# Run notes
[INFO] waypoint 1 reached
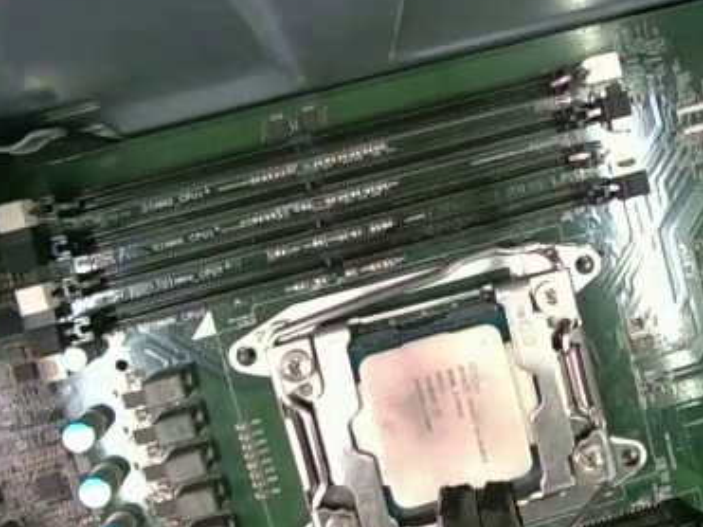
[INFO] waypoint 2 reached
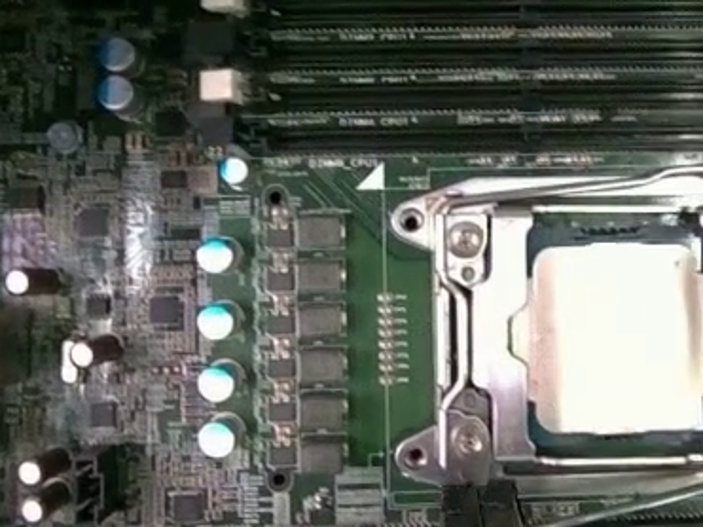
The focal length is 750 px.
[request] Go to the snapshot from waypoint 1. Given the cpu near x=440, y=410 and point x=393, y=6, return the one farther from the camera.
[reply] the cpu near x=440, y=410
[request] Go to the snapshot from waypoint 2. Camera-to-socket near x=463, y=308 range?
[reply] around 176 millimeters
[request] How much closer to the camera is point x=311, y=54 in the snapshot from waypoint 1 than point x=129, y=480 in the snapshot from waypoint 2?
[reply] 27 millimeters
